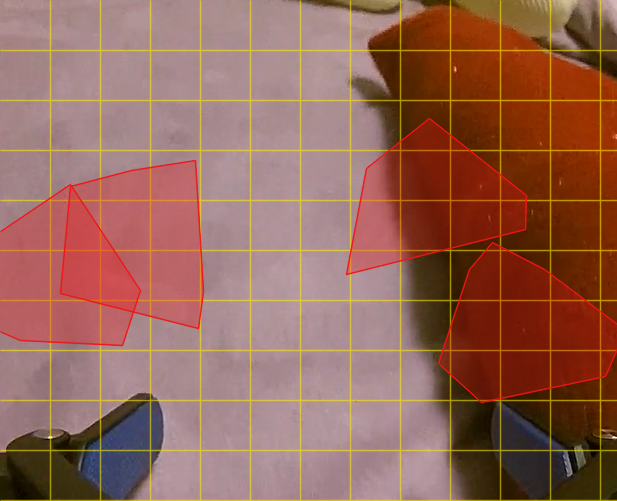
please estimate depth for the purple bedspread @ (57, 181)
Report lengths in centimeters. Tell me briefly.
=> I'd say 22.0 cm.
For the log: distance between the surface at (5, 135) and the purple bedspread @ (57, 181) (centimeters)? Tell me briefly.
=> 4.0 cm
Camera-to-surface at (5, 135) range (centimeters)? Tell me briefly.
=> About 22.7 cm from the camera.
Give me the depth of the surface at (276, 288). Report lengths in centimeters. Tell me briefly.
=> It's about 22.1 cm away.
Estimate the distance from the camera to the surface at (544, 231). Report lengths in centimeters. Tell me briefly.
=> Its depth is about 18.2 cm.
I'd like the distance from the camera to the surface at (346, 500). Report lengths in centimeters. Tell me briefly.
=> 16.5 cm, roughly.
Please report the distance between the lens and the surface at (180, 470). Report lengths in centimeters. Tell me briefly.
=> I'd estimate 15.8 cm.
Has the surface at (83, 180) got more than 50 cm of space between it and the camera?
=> No.
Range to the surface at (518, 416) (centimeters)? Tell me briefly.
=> It's about 12.1 cm away.
